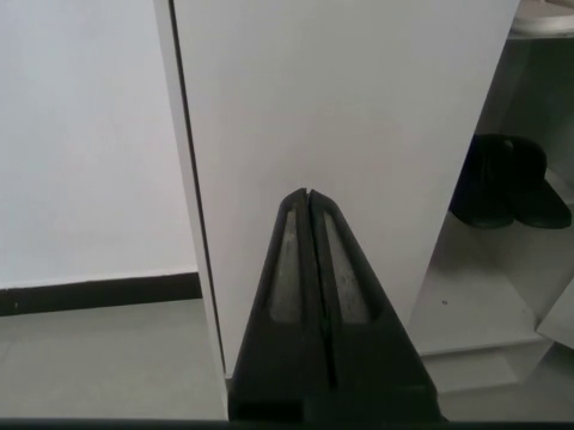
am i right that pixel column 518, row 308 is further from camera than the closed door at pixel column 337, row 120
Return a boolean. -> true
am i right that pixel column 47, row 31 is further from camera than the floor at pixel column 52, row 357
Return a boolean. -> false
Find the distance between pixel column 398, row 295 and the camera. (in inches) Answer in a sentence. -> Pixel column 398, row 295 is at a depth of 18.9in.
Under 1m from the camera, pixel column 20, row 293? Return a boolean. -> true
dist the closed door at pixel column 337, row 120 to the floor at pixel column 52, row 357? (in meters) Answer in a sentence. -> The distance from the closed door at pixel column 337, row 120 to the floor at pixel column 52, row 357 is 0.715m.
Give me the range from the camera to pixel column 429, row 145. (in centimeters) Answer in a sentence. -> Pixel column 429, row 145 lies at roughly 35.2cm from the camera.
